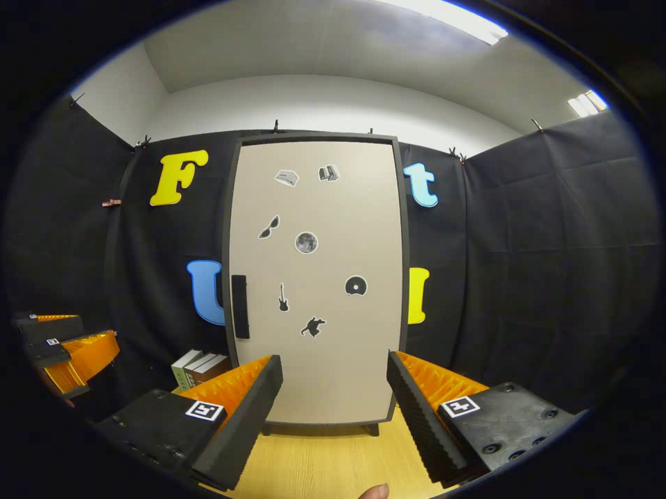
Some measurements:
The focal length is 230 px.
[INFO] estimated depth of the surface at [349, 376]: 41.1 centimeters
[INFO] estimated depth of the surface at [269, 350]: 40.2 centimeters
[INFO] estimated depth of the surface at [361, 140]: 45.6 centimeters
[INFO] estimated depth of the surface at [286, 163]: 44.1 centimeters
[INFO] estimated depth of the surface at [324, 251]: 43.4 centimeters
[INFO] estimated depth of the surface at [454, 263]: 100.4 centimeters
